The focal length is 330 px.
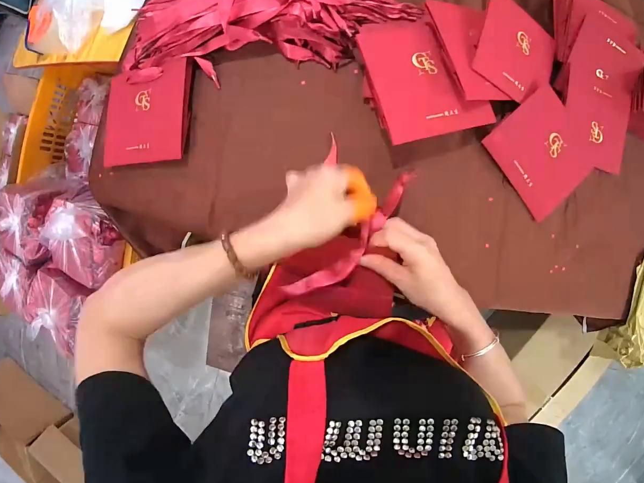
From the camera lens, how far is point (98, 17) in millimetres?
435

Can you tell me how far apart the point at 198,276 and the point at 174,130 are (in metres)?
0.227

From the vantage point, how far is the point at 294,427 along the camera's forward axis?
7.19 inches

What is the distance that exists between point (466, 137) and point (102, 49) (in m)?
0.689

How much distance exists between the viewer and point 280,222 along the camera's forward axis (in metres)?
0.275

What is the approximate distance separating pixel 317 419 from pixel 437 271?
0.199 metres

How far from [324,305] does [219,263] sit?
0.195 metres

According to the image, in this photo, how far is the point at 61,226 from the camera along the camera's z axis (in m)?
0.436

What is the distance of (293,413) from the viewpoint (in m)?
0.190

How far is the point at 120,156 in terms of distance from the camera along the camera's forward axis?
15.32 inches

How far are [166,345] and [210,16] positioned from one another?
1.049m

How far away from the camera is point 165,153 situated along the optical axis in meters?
0.384

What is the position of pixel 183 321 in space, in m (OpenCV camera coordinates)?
(-0.459, 0.265, 0.990)

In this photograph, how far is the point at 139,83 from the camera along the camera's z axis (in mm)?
376

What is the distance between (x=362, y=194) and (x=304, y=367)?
174 mm

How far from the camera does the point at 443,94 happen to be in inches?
13.12

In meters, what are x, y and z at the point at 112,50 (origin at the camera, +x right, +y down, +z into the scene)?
(-0.419, -0.375, 0.465)

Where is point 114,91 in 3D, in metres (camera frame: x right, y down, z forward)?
(-0.317, -0.225, 0.383)
